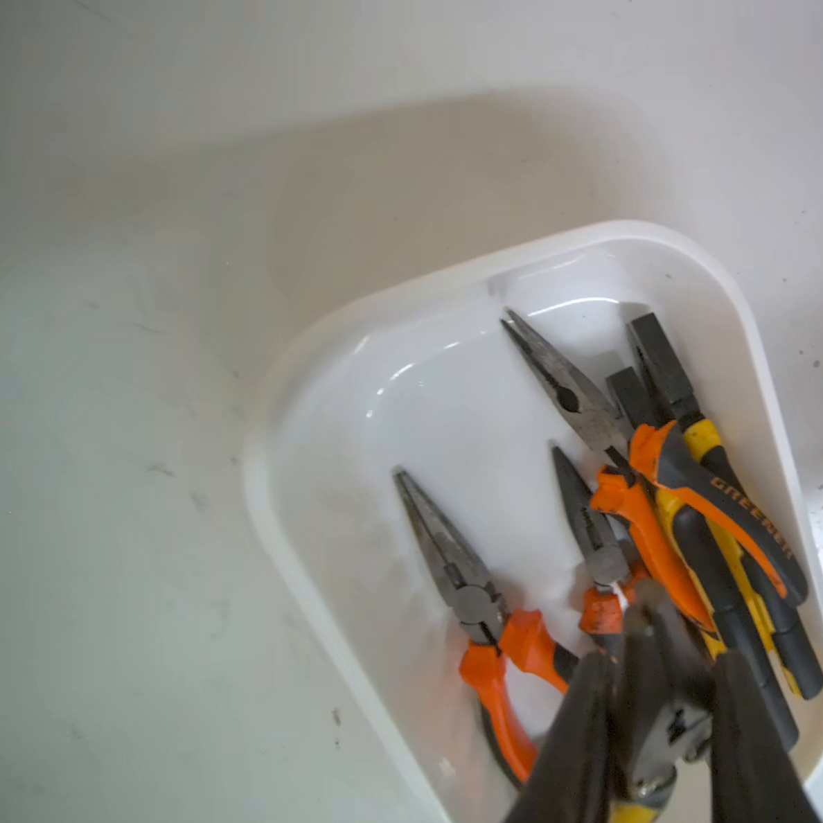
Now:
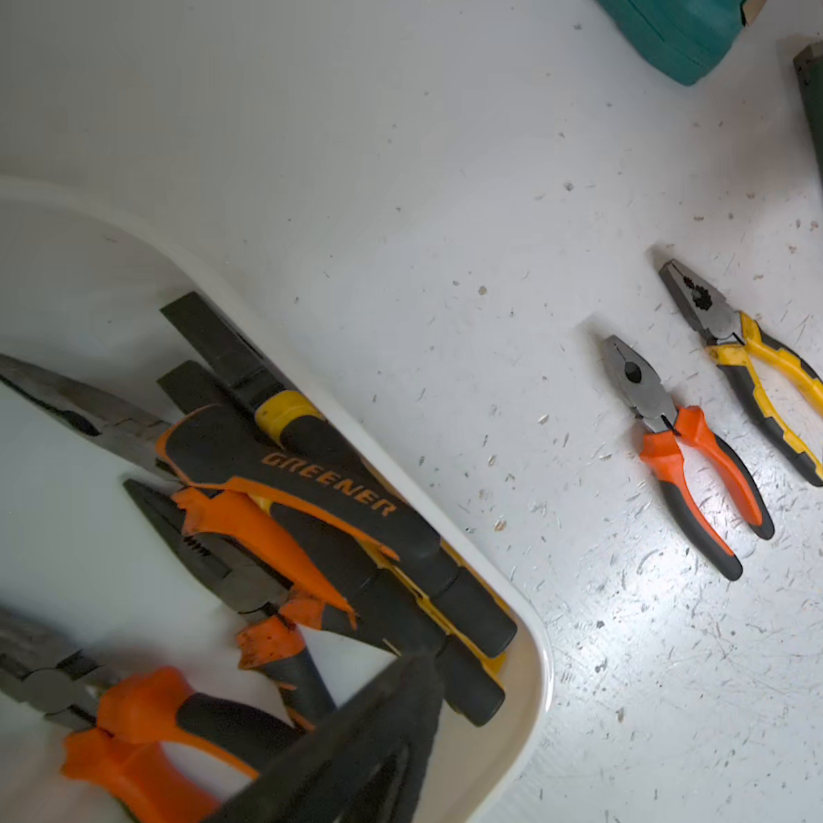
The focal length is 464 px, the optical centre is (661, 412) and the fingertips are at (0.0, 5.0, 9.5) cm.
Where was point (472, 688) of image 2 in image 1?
[781, 722]
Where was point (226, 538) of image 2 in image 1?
[625, 523]
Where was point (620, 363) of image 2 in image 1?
out of view
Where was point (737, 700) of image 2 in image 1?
out of view
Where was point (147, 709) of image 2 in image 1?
[537, 647]
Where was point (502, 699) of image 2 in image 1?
[797, 737]
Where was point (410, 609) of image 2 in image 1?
[753, 638]
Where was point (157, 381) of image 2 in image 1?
[606, 378]
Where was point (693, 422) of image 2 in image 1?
out of view
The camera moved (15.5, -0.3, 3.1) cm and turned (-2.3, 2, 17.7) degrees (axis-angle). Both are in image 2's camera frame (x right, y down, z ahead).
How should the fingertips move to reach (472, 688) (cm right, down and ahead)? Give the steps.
Match in image 1: (781, 722)
Lens distortion: small
With the camera's turn undone = (781, 722) rotated by (2.3, -2, -17.7) degrees = (844, 646)
Shift in x = 844 − 472 = 372 px
Pixels from centre = 844 − 661 = 183 px
Depth = (focal length × move right − pixels from centre × move ahead) / shift = (464 × 15.5 − 183 × 3.1) / 372 = (7192 − 567.3) / 372 = 6624.7 / 372 = 17.8 cm
Right of the camera ≈ -7.3 cm
Down from the camera ≈ 9.9 cm
Offset = (right, down, depth) − fingertips = (-7.3, 9.9, 17.8) − (0.0, 5.0, 9.5) = (-7.3, 4.9, 8.3) cm
Between the fingers? no
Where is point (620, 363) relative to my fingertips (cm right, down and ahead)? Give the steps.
Match in image 1: out of view, so can't triangulate
Estimated depth ≈ 24.8 cm
Right of the camera = (x − centre x) × depth / focal length = (620 − 661) × 24.8 / 464 = -2.2 cm
Down from the camera = (y − centre y) × depth / focal length = (363 − 412) × 24.8 / 464 = -2.6 cm
Offset = (right, down, depth) − fingertips = (-2.2, -2.6, 24.8) − (0.0, 5.0, 9.5) = (-2.2, -7.6, 15.3) cm
Between the fingers? no
